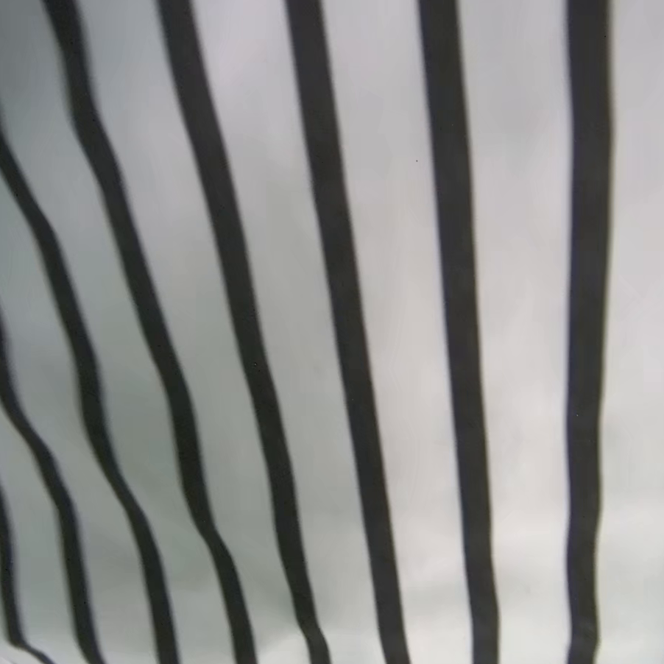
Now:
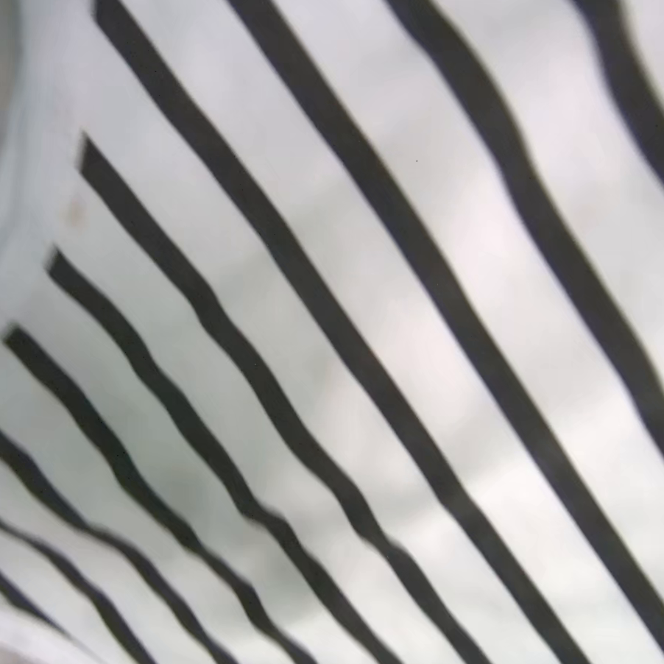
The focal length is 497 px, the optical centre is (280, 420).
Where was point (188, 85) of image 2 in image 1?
[55, 229]
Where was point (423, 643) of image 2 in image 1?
out of view
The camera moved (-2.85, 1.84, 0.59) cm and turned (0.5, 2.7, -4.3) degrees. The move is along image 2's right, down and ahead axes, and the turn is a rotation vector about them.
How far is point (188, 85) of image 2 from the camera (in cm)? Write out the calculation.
Same point in image 1: (55, 229)
Lens distortion: small, but non-square pixels can throw off triangulation
Estimated depth ≈ 8.7 cm
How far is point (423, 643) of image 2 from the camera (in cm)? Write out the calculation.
Same point in image 1: out of view, so can't triangulate
Estimated depth ≈ 11.7 cm
